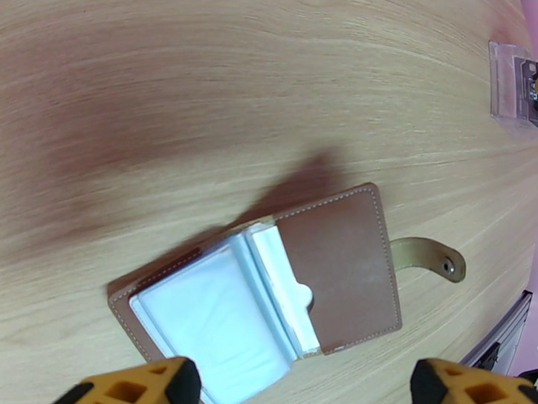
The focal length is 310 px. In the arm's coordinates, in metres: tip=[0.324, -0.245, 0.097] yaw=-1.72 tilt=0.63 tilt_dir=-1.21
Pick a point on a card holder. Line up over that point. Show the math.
Card holder: at (338, 269)
Spot straight below the gripper: (222, 293)
Gap right in the picture ≈ 0.065 m
Gap up in the picture ≈ 0.006 m
Picture right, in the arm's axes = (cos(yaw), sin(yaw)) = (cos(-1.72), sin(-1.72)) = (-0.149, -0.989)
Picture up, in the arm's axes = (-sin(yaw), cos(yaw)) = (0.989, -0.149)
Move = gap right × picture right + gap up × picture up = 0.065 × (-0.149, -0.989) + 0.006 × (0.989, -0.149) = (-0.004, -0.065) m
Target = tip + move = (0.324, -0.245) + (-0.004, -0.065) = (0.320, -0.310) m
Length of the move = √((-0.004)² + (-0.065)²) = 0.065 m
Lined up already (within 0.02 m)? 0.065 ≥ 0.02, so no
